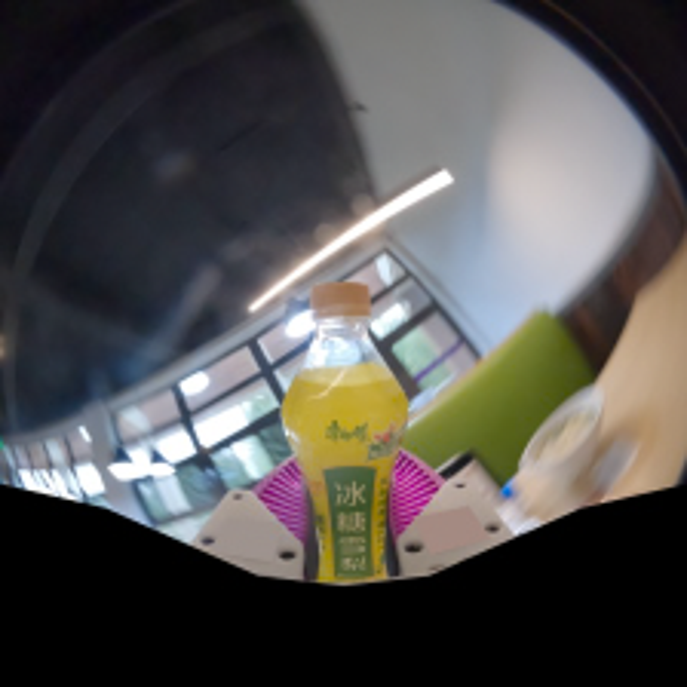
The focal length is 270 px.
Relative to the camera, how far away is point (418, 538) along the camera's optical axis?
6.5 centimetres

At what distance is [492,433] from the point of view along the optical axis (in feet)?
3.582

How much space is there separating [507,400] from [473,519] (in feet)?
4.276

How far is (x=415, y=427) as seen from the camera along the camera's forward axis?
1.198 metres

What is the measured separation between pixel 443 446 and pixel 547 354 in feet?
2.424

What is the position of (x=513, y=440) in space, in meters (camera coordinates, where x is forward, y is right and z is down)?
(1.057, 0.827, 0.482)

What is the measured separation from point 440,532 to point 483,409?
1.268m

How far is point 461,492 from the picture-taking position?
8.5cm

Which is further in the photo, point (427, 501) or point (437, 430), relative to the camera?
point (437, 430)

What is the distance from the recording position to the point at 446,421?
1168mm

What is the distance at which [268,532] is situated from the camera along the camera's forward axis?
68 millimetres

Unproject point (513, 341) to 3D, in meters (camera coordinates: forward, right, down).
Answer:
(1.191, 0.873, 0.000)

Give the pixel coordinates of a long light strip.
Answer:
[348, 237]

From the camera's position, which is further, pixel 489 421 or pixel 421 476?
pixel 489 421

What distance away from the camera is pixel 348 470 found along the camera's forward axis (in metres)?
0.093

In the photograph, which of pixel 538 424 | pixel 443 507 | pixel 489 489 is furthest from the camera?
pixel 538 424

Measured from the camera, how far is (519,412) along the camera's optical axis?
1079 millimetres

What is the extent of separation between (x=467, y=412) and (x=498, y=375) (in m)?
0.240

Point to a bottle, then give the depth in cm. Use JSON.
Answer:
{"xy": [348, 430], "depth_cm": 9.1}
